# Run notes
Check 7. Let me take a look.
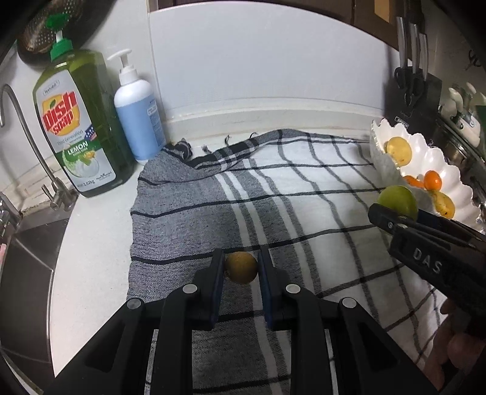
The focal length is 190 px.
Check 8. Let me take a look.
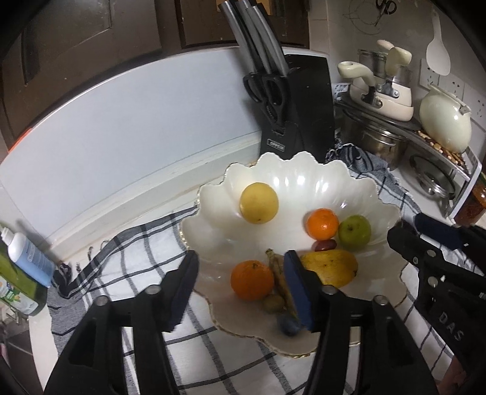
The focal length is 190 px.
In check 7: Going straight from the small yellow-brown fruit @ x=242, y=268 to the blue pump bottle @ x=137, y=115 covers 23.4 centimetres.
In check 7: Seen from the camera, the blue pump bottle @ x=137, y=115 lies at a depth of 20.4 centimetres.
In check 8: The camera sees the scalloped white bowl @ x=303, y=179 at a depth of 29.4 centimetres.
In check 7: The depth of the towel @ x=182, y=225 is 19.5 centimetres.
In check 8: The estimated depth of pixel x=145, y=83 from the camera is 20.9 centimetres.
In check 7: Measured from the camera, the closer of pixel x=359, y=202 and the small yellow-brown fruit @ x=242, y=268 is the small yellow-brown fruit @ x=242, y=268.
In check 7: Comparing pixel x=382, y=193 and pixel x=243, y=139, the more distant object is pixel x=243, y=139.
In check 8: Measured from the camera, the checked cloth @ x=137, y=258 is 25.7 centimetres away.
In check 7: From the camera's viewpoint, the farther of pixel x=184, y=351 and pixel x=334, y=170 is pixel x=334, y=170.
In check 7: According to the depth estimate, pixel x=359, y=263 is 16.2 centimetres from the camera.
